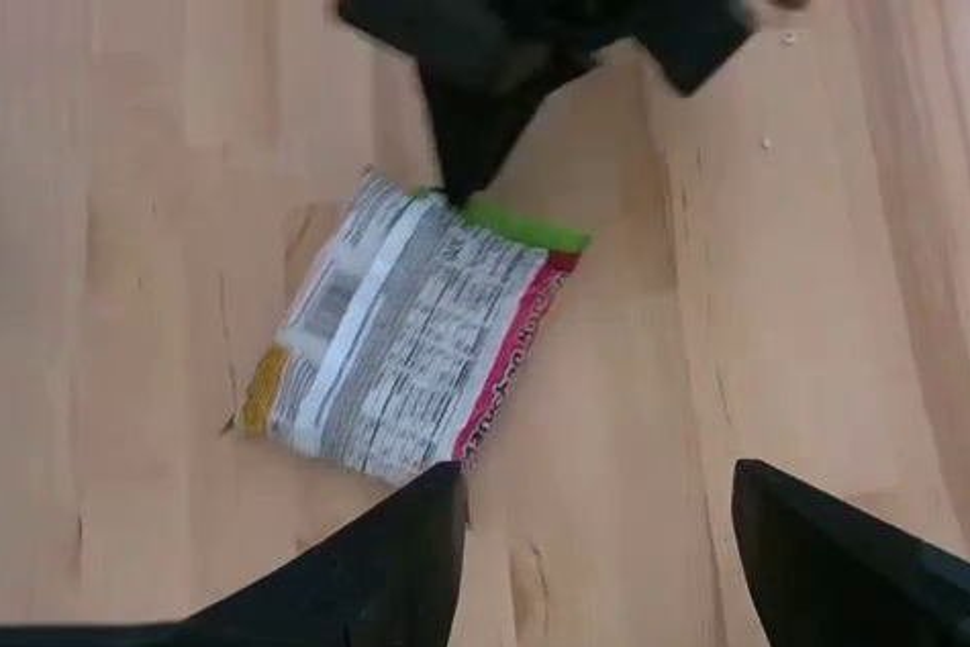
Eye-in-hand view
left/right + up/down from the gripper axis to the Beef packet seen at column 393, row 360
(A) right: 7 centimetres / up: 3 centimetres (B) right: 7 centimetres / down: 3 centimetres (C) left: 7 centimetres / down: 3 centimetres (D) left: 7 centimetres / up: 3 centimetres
C

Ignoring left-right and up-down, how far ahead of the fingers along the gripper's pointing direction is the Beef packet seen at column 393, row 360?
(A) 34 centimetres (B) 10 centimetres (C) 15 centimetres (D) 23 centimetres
C

